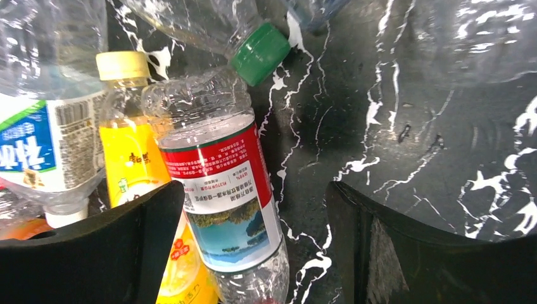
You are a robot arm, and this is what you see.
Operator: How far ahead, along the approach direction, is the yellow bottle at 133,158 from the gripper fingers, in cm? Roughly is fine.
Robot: 3 centimetres.
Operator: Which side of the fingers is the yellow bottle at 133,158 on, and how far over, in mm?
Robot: Left 79 millimetres.
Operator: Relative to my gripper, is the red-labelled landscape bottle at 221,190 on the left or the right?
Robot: Left.
